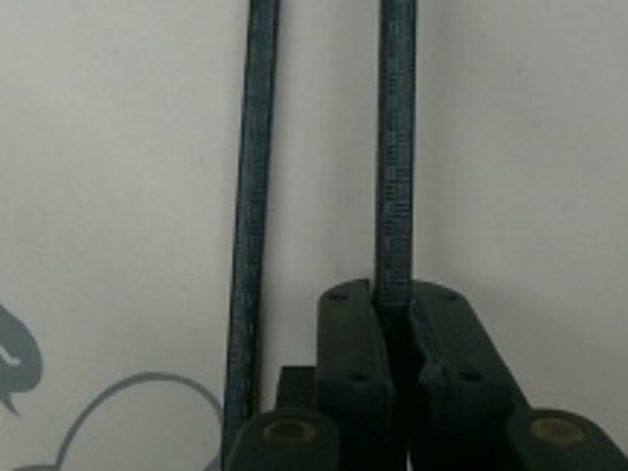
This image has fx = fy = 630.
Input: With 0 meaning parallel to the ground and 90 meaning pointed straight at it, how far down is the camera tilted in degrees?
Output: 84
